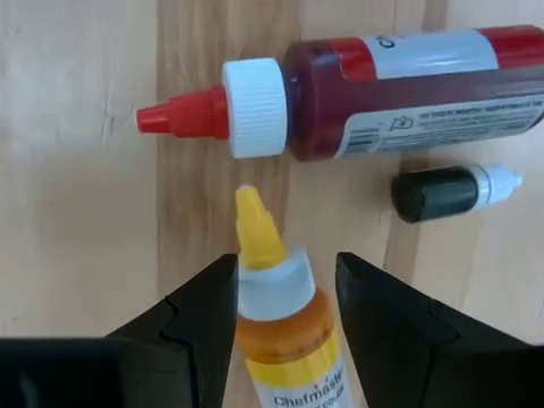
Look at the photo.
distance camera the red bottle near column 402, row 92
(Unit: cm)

The camera is separated from the red bottle near column 402, row 92 by 9.7cm.

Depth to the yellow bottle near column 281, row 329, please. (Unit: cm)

The z-distance from the camera to the yellow bottle near column 281, row 329 is 10.7cm.

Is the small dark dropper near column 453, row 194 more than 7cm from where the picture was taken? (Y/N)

Y

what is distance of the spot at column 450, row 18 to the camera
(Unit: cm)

Relative to the camera, the spot at column 450, row 18 sits at a depth of 13.0cm.

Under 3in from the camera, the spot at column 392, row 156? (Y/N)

N

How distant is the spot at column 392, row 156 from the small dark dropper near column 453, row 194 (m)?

The vector from the small dark dropper near column 453, row 194 to the spot at column 392, row 156 has a length of 0.025m.

